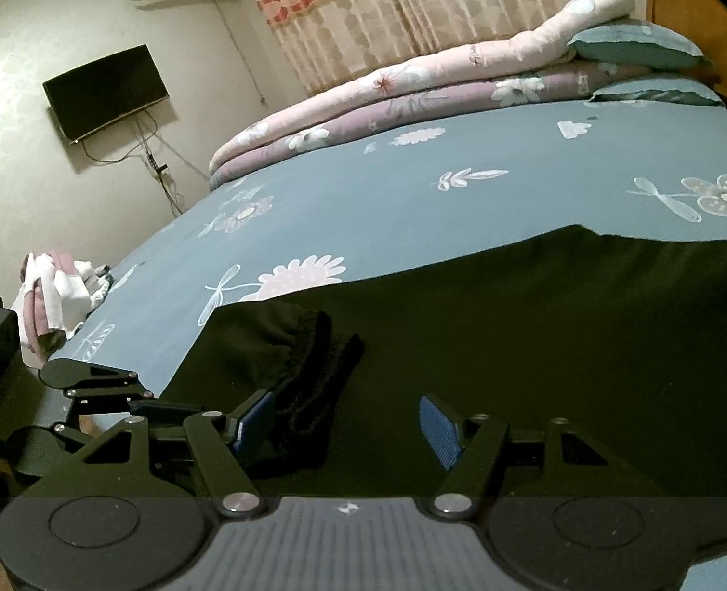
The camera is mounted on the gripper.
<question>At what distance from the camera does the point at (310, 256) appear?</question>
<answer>0.489 m</answer>
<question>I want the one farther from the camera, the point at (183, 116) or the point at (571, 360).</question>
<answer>the point at (183, 116)</answer>
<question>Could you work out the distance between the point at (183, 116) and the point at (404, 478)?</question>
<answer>2.480 m</answer>
